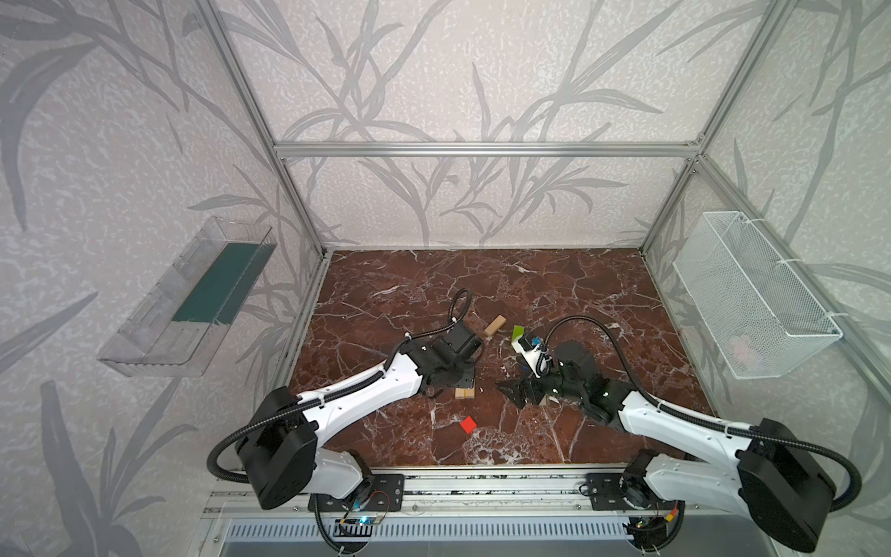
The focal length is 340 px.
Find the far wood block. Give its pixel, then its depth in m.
(496, 323), 1.027 m
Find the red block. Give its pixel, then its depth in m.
(468, 424), 0.847 m
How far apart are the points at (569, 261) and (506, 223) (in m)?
0.26
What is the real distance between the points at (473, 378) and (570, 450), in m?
0.31
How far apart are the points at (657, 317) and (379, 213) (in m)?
0.96
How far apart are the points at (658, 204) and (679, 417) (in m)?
0.84
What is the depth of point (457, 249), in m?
1.24
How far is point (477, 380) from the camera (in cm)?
91.6
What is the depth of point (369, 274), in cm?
117.3
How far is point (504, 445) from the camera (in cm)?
82.0
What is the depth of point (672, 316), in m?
1.11
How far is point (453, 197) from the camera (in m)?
1.12
